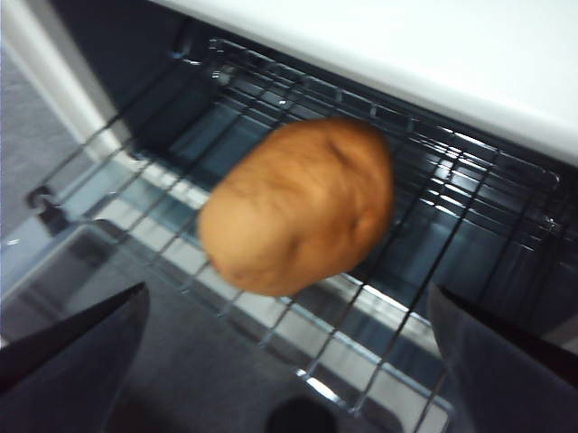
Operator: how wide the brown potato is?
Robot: 8.0 centimeters
